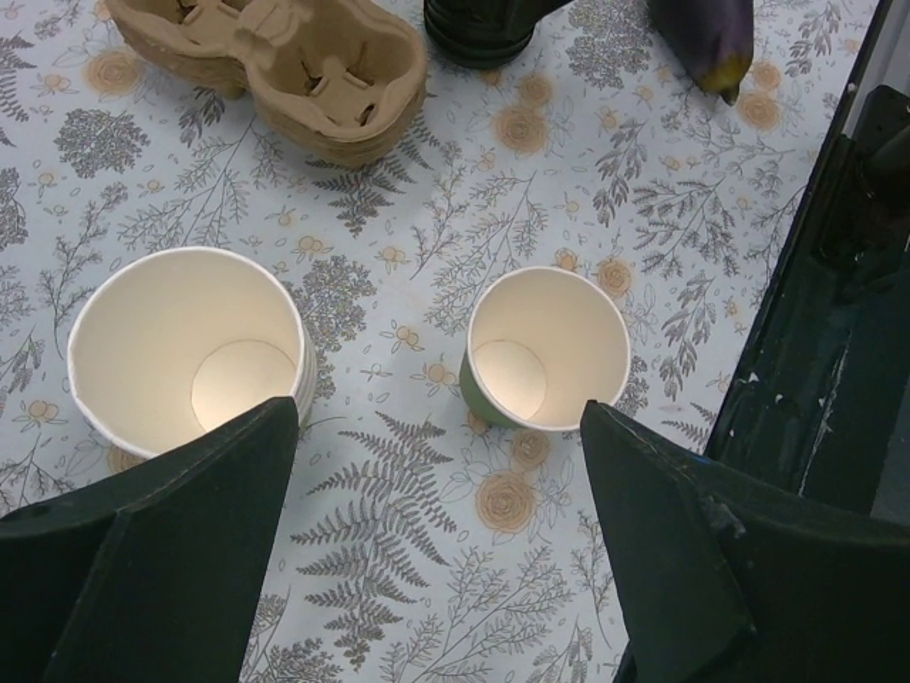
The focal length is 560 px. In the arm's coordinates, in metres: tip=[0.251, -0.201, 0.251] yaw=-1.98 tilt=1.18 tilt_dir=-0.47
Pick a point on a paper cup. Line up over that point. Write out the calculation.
Paper cup: pixel (548, 337)
Where the gripper would land: (395, 474)
Offset right in the picture ≈ 0.097 m
Offset up in the picture ≈ 0.087 m
Picture right, in the arm's axes = (cos(yaw), sin(yaw)) = (cos(-1.98), sin(-1.98)) = (-0.398, -0.917)
Picture up, in the arm's axes = (-sin(yaw), cos(yaw)) = (0.917, -0.398)
Move = offset right × picture right + offset up × picture up = 0.097 × (-0.398, -0.917) + 0.087 × (0.917, -0.398) = (0.041, -0.124) m
New position = tip + move = (0.251, -0.201) + (0.041, -0.124) = (0.292, -0.325) m
Length of the move = √(0.041² + (-0.124)²) = 0.131 m
Already lined up (within 0.02 m)? 0.131 ≥ 0.02, so no
